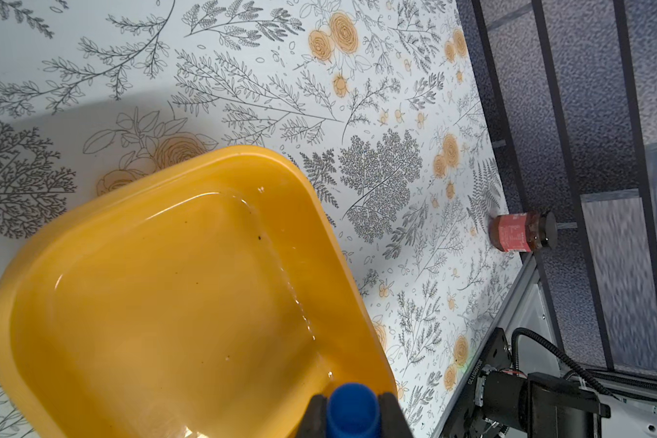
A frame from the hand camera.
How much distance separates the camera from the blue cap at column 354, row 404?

0.083 m

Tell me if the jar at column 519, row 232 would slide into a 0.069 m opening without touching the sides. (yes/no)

Yes

